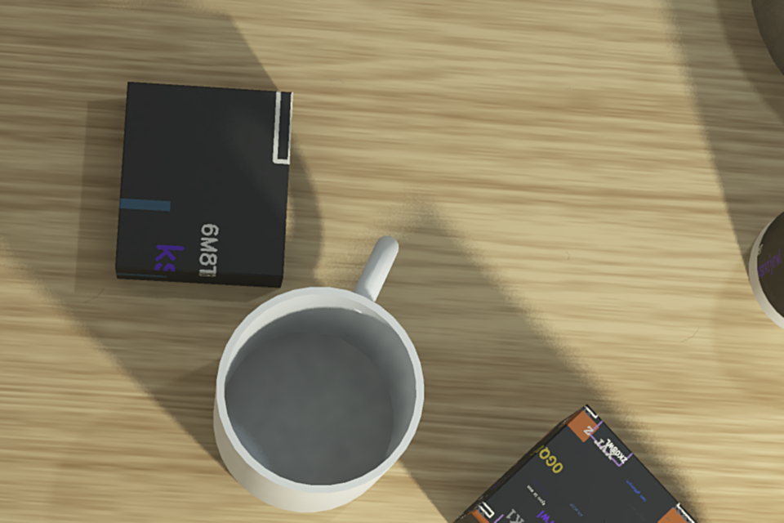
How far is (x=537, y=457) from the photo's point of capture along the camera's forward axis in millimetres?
913

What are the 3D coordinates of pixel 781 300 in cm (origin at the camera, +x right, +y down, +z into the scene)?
(17.3, 1.7, 98.2)

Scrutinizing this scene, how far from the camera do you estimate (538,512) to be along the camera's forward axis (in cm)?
90.8

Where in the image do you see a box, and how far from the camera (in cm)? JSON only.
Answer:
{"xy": [204, 185], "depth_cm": 97.0}

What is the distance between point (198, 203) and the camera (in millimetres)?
969

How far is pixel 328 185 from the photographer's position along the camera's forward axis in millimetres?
1005

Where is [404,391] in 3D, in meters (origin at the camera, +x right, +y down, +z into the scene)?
(0.005, 0.055, 0.931)

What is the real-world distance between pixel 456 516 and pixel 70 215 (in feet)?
0.720

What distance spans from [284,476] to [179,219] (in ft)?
0.401

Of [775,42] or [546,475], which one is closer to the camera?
[546,475]

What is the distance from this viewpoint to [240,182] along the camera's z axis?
38.27 inches

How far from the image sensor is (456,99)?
1.018 meters

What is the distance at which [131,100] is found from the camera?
975 millimetres

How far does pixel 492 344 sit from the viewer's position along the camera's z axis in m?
0.999

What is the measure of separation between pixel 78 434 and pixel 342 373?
0.392ft

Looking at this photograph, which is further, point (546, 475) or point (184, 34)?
point (184, 34)

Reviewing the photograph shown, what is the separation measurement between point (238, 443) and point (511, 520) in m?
0.120
